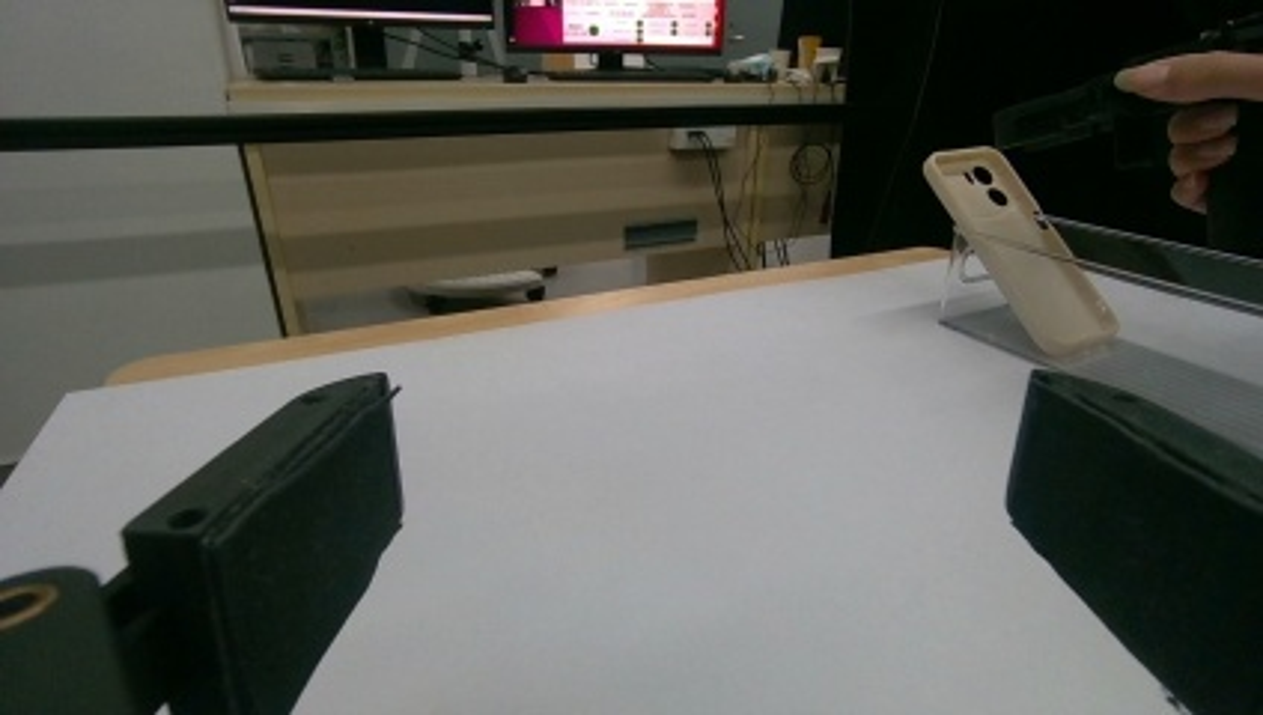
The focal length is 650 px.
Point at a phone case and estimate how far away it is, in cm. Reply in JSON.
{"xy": [1067, 320], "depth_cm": 42.0}
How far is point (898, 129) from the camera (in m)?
1.389
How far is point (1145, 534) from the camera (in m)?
0.073
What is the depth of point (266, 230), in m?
1.284
